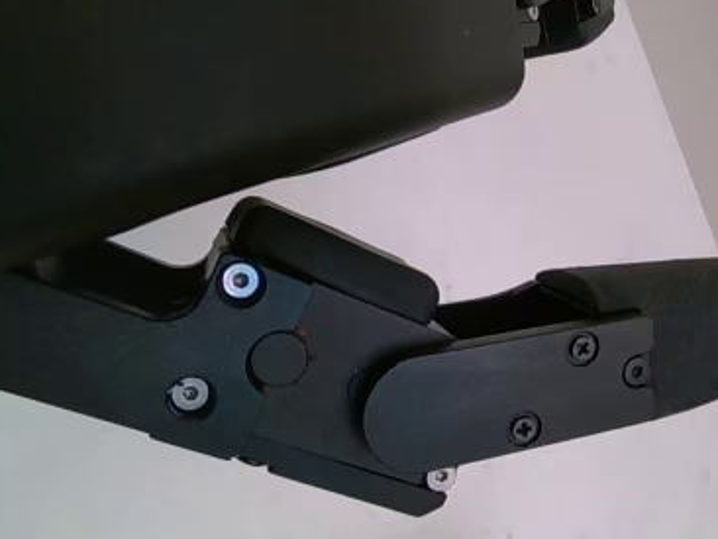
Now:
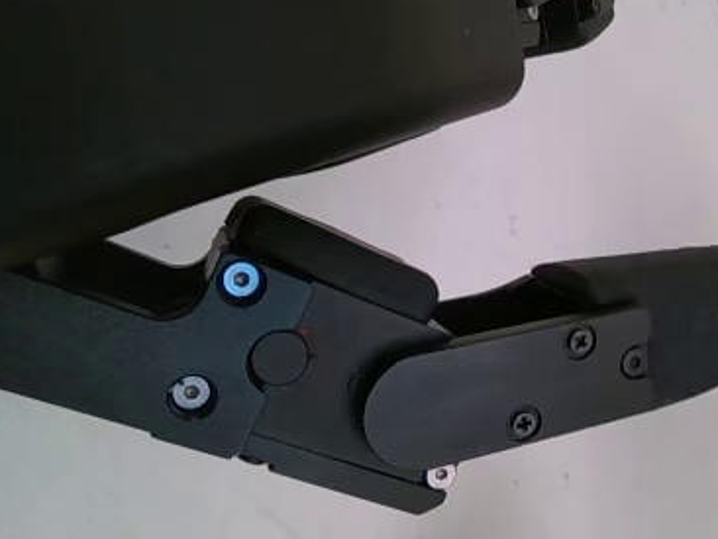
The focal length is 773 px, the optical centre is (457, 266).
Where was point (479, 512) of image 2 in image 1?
out of view
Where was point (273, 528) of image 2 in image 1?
out of view
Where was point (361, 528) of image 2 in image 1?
out of view
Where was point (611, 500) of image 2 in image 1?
out of view
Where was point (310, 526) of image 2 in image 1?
out of view
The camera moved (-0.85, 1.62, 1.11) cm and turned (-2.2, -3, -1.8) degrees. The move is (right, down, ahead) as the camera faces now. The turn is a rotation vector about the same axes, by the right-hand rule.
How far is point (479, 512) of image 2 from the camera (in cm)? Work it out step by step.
In image 1: out of view, so can't triangulate
Depth ≈ 27.4 cm
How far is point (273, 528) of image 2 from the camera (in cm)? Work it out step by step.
In image 1: out of view, so can't triangulate
Depth ≈ 20.0 cm
